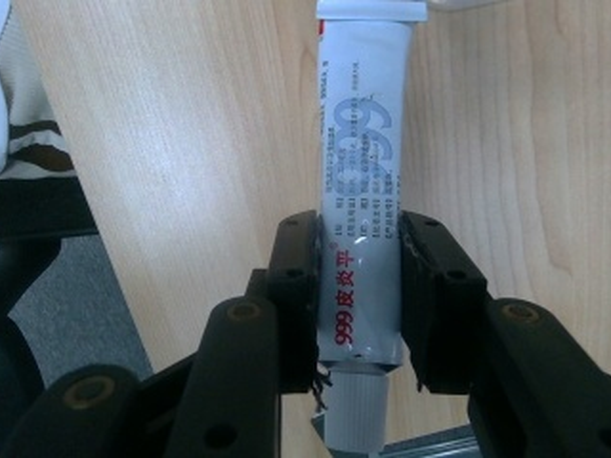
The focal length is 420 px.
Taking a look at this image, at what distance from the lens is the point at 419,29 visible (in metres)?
0.20

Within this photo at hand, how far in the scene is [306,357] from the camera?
0.08 m

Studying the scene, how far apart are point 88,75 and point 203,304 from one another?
0.429 ft

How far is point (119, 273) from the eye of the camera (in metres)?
0.23

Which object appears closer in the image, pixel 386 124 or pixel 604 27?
pixel 386 124

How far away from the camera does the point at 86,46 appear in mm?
198

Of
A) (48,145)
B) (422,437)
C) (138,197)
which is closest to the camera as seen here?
(138,197)

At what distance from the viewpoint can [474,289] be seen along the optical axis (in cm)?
7.4

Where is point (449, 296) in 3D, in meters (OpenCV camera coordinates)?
(0.026, 0.012, 0.075)

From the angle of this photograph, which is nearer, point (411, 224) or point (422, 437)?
point (411, 224)

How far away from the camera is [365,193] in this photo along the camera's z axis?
96 millimetres

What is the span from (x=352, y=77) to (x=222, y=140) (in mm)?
129

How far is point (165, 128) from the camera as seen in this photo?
210 millimetres

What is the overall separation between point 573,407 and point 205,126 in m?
0.20

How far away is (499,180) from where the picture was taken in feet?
0.74

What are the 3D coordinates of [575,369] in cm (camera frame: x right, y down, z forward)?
(3.8, 2.0, 5.7)

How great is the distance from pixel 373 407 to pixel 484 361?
0.03 metres

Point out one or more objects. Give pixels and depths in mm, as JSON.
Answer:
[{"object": "ribbed cap", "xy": [356, 409], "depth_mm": 92}, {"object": "white ointment tube", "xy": [361, 172], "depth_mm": 96}]
